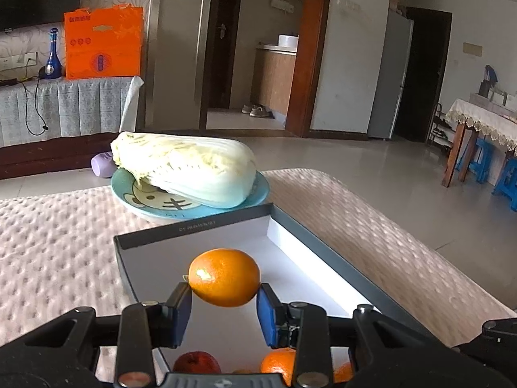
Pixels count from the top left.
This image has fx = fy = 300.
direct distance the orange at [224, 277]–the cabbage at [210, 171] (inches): 8.6
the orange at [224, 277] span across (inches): 1.4
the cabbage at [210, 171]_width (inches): 2.9
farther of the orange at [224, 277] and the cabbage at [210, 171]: cabbage
